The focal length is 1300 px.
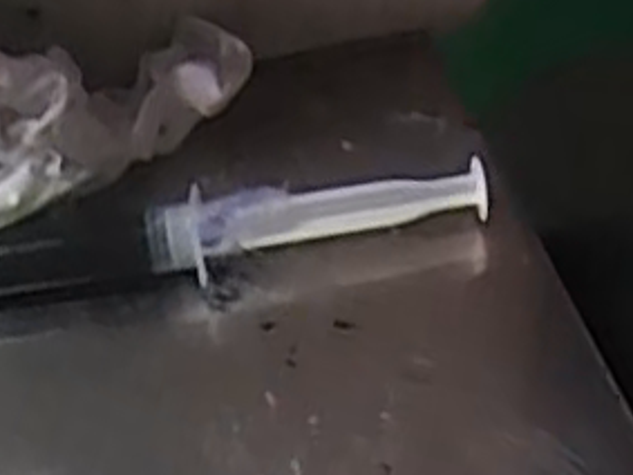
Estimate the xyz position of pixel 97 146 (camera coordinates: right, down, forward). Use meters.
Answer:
(-0.060, -0.025, 0.359)

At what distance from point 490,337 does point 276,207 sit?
64 millimetres

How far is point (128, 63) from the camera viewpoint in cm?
37.7

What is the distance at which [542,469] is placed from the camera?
293mm

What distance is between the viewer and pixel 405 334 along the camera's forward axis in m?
0.328

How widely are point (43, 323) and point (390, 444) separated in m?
0.098

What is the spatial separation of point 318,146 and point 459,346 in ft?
0.269

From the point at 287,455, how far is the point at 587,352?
0.078 m

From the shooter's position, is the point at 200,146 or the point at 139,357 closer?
the point at 139,357

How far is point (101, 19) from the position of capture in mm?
370

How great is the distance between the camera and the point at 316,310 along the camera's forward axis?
0.329 meters

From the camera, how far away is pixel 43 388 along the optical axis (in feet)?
1.050

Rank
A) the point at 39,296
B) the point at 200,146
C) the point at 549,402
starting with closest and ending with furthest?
the point at 549,402, the point at 39,296, the point at 200,146

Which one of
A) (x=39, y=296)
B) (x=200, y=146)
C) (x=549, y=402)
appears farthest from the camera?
(x=200, y=146)

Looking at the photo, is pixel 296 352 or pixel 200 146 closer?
pixel 296 352

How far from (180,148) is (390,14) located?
0.080 meters

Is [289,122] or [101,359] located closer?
[101,359]

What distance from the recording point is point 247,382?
12.41 inches

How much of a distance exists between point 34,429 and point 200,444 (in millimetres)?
40

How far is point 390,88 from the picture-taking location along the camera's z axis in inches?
15.23

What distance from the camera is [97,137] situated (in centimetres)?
35.9

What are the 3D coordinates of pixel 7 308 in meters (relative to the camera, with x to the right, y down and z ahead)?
(-0.080, 0.018, 0.338)

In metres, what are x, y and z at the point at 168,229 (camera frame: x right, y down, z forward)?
(-0.038, -0.002, 0.332)
